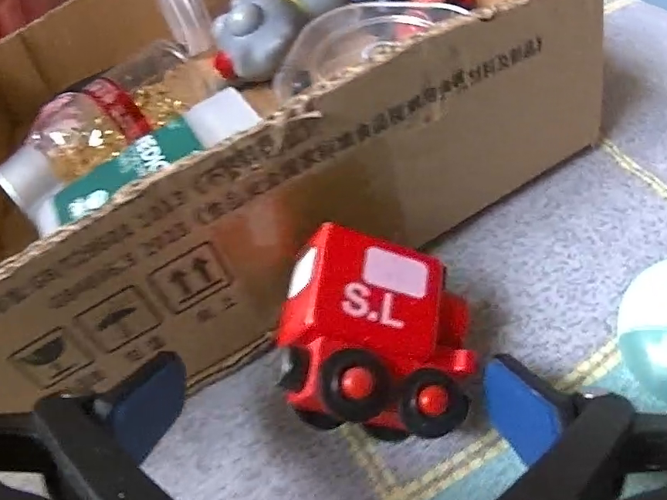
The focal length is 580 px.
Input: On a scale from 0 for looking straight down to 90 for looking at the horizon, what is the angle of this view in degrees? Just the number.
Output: 42
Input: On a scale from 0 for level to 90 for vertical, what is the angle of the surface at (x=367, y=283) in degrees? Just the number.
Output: 36
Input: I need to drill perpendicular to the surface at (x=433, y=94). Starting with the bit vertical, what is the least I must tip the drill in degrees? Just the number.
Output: 88
